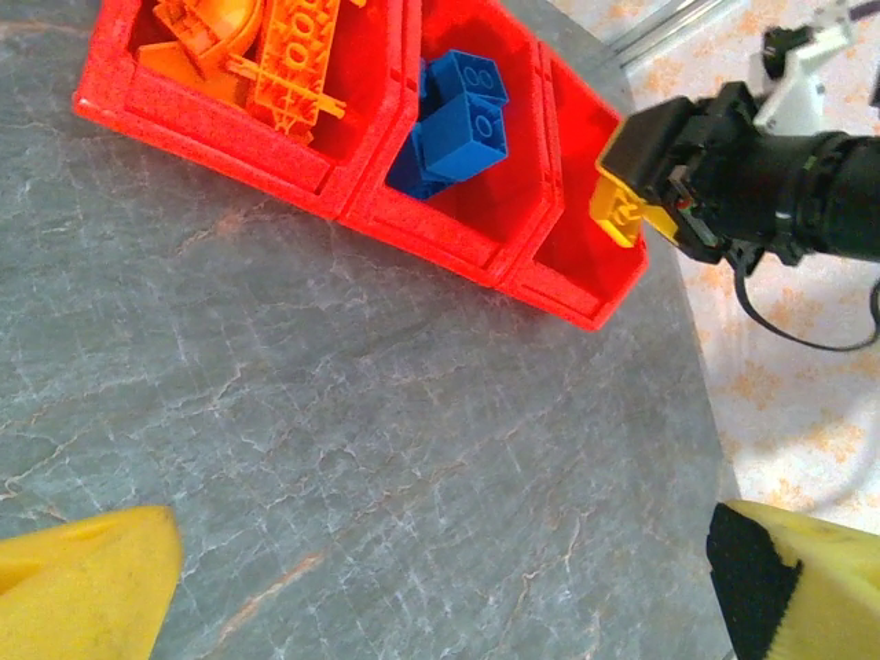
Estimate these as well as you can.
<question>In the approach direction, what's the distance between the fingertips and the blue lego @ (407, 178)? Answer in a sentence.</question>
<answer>In the pointing direction, the distance still to close between the jaws and the blue lego @ (407, 178) is 0.27 m.</answer>
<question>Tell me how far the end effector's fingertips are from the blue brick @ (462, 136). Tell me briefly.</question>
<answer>Distance from the fingertips to the blue brick @ (462, 136): 0.25 m.</answer>
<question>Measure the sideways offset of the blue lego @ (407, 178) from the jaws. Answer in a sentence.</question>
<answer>The side offset from the fingertips to the blue lego @ (407, 178) works out to 0.02 m to the left.</answer>
